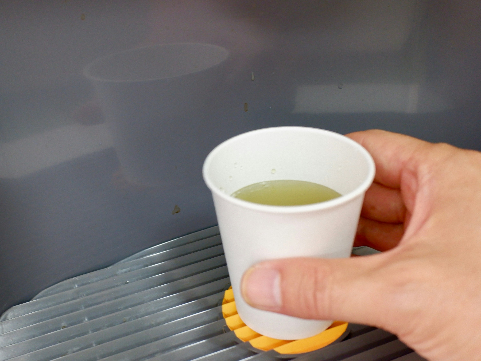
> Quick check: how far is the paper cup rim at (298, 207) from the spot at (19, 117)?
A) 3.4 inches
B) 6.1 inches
B) 6.1 inches
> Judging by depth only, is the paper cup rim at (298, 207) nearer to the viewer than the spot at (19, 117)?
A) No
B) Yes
B) Yes
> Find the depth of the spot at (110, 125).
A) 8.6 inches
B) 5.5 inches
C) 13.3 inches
C) 13.3 inches
